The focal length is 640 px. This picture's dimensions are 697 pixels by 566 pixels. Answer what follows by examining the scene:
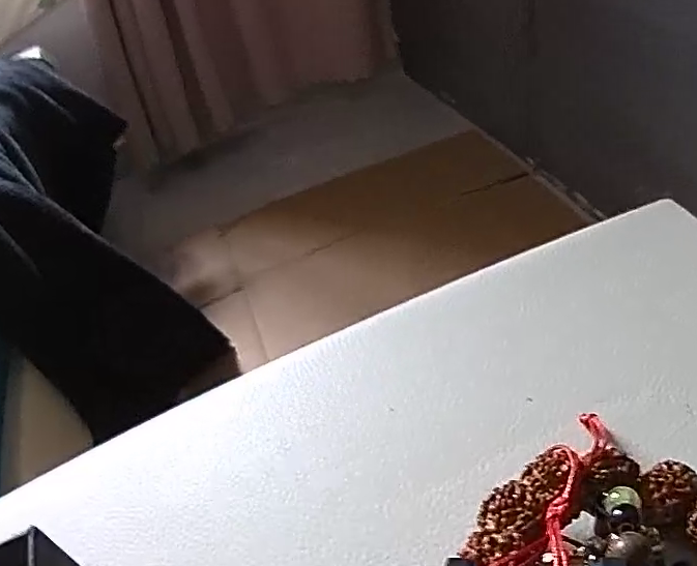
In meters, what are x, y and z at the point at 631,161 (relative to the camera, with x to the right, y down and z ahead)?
(0.382, -0.182, 0.823)

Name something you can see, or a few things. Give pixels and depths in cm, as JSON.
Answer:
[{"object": "white table", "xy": [338, 437], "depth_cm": 21.1}]

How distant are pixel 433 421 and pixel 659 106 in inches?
26.88

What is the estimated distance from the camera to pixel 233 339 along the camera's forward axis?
0.972 m

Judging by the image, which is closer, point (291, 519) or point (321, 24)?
point (291, 519)

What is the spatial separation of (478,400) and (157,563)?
122mm

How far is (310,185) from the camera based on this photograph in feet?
4.204

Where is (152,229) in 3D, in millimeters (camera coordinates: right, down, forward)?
(-424, -127, 1330)

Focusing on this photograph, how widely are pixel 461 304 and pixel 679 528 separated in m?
0.124

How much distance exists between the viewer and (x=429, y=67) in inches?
57.00

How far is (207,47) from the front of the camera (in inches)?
53.90

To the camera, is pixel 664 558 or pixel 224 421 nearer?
pixel 664 558

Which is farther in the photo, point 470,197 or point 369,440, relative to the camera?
point 470,197

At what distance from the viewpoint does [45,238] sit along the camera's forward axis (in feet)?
2.156

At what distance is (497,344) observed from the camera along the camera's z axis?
0.732ft

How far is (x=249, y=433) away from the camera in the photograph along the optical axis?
223 mm

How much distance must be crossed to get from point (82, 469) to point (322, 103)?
146.1 centimetres

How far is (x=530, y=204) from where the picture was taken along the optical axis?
1049 millimetres
